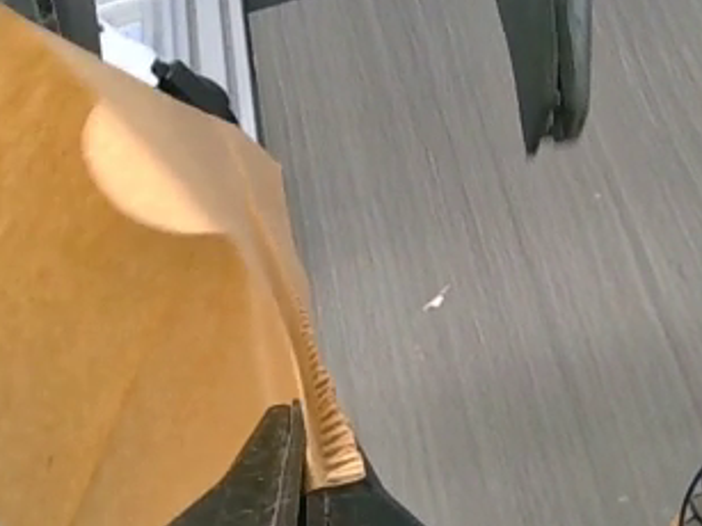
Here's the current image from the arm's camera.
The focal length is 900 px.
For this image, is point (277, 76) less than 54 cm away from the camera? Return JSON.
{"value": false}
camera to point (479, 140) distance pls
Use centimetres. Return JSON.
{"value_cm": 63.7}
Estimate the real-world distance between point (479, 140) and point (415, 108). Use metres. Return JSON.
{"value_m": 0.059}
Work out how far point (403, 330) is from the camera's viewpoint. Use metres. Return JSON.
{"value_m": 0.568}
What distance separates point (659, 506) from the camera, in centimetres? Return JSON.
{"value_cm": 47.4}
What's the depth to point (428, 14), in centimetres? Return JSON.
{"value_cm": 71.5}
